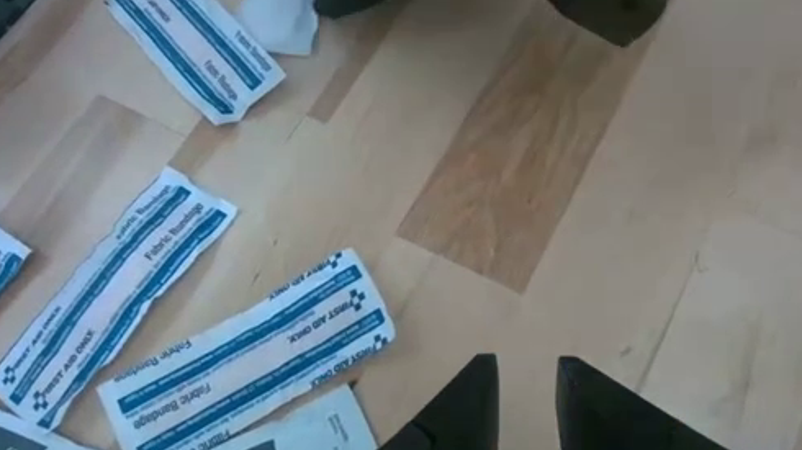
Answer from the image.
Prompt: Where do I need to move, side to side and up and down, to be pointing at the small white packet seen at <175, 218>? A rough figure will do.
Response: left: 112 mm and up: 14 mm

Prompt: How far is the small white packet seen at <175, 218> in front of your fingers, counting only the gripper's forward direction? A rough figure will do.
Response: around 80 mm

